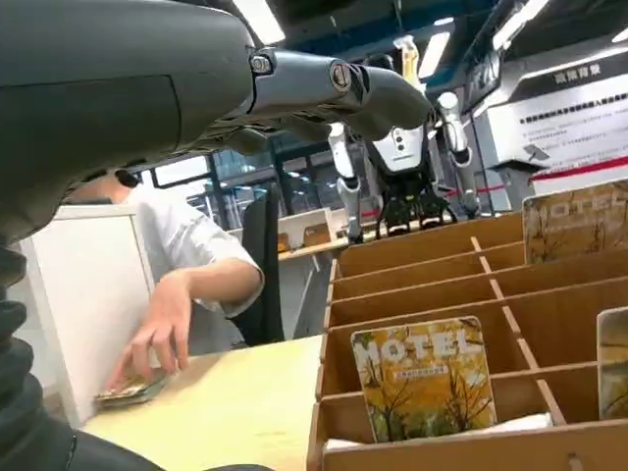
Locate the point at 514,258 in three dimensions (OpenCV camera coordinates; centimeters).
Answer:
(12.0, 1.4, 25.0)

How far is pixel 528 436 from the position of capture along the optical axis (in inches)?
5.50

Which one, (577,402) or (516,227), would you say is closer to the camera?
(577,402)

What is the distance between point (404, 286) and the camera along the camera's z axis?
268 millimetres

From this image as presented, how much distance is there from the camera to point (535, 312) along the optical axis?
0.677ft

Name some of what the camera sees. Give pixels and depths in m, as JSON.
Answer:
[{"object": "hotel card", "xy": [424, 377], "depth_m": 0.172}]

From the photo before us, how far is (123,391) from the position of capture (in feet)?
1.640

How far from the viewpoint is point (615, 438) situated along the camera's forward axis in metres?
0.133

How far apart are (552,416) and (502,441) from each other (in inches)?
0.96

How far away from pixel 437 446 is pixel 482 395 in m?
0.032

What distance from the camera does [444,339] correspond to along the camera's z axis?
168 mm

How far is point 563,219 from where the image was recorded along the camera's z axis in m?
0.213

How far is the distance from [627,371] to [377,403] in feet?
0.304

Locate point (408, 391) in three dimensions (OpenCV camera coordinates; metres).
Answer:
(0.040, 0.065, 0.174)

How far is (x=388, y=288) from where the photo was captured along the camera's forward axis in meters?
0.271
